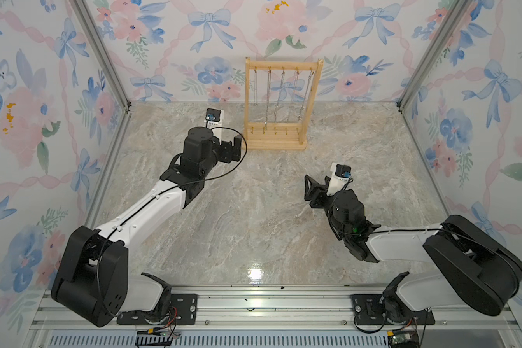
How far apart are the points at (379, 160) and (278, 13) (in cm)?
63.0
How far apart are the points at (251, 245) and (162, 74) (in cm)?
72.8
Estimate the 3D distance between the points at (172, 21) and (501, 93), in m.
1.00
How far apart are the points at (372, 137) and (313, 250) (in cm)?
51.2
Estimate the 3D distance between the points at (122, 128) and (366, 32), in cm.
100.7
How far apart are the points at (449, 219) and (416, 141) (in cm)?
74.3
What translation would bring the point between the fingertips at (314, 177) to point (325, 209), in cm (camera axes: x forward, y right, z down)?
-11.1, 0.3, 6.9
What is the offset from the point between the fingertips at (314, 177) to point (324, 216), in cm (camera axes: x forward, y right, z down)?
2.5, 3.8, 12.9
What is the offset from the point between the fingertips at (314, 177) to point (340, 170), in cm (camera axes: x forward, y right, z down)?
-13.2, 3.7, -3.9
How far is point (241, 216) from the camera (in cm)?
92.5
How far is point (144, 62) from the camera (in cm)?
111.5
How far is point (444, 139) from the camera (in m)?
1.02
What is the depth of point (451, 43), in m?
0.99
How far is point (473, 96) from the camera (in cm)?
88.7
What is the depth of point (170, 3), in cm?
93.9
